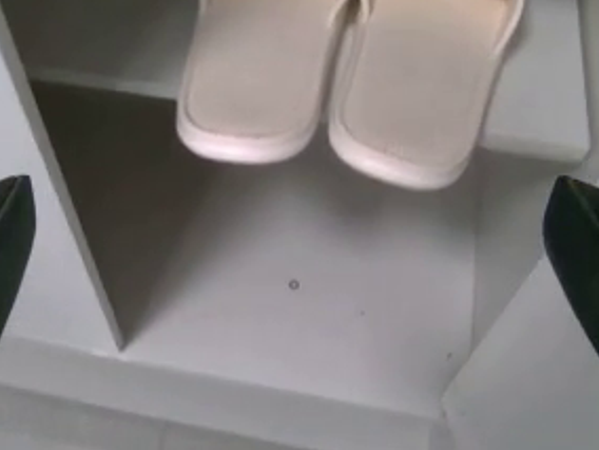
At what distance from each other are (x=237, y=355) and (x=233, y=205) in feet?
0.44

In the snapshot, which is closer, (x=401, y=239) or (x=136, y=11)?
(x=136, y=11)

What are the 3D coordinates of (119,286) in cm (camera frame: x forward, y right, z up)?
(55.4, -14.7, -5.0)

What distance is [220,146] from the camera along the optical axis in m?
0.35

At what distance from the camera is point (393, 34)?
0.39 metres

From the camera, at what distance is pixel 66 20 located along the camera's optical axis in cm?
40.1

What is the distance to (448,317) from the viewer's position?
0.56 m

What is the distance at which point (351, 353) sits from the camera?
54.2cm

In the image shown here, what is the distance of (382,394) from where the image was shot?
526mm

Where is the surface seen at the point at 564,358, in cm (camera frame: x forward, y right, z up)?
(34.4, 12.8, -6.5)

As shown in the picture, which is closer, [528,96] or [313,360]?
[528,96]

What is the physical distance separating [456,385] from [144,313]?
243 millimetres

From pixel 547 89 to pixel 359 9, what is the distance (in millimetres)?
115

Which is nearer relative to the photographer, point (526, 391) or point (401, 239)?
point (526, 391)

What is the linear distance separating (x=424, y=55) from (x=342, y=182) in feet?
0.78

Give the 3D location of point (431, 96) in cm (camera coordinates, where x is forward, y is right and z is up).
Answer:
(37.0, 6.9, 6.8)

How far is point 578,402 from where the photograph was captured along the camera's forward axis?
33.9 cm

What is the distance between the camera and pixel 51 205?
0.37 metres

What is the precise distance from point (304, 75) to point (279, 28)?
0.132 ft

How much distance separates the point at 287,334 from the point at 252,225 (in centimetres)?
10.3

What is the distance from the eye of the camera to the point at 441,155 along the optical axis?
34.5cm
